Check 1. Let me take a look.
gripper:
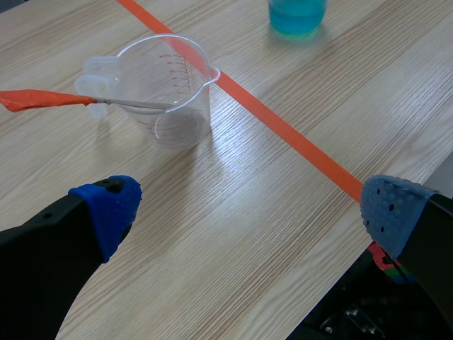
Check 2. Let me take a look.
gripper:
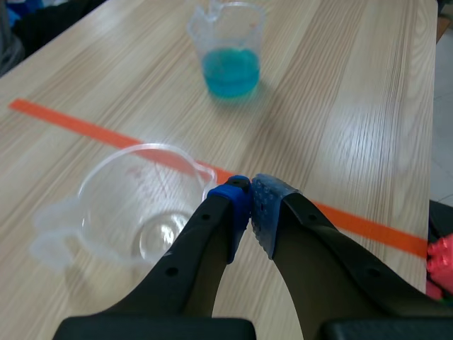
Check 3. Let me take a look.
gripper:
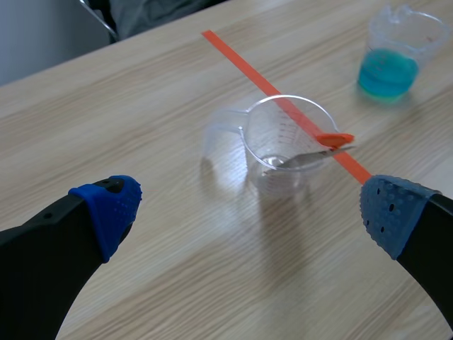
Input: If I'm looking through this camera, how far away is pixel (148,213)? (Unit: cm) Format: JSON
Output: {"value_cm": 31.9}
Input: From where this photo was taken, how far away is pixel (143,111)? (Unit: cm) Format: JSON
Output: {"value_cm": 39.8}
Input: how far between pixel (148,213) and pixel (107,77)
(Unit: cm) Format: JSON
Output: {"value_cm": 25.0}
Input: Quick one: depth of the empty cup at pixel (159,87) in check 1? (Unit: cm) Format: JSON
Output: {"value_cm": 31.0}
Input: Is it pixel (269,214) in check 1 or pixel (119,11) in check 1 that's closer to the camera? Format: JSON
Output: {"value": "pixel (269,214) in check 1"}
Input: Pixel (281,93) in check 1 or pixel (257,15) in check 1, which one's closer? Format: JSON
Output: {"value": "pixel (281,93) in check 1"}
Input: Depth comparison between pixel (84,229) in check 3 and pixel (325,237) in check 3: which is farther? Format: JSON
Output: {"value": "pixel (325,237) in check 3"}
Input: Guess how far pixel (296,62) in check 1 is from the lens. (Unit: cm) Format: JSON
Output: {"value_cm": 36.0}
